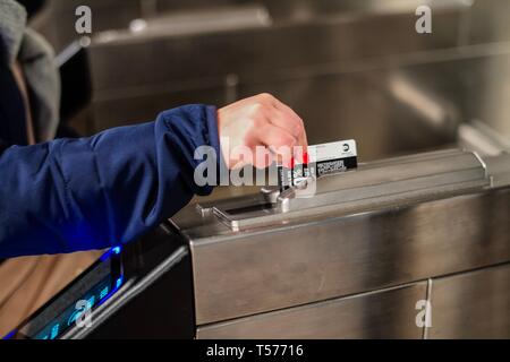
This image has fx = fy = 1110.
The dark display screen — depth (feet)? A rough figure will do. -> 4 feet
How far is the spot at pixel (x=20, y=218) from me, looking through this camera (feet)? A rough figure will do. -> 4 feet
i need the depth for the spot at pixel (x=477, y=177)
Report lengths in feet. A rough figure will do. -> 4 feet
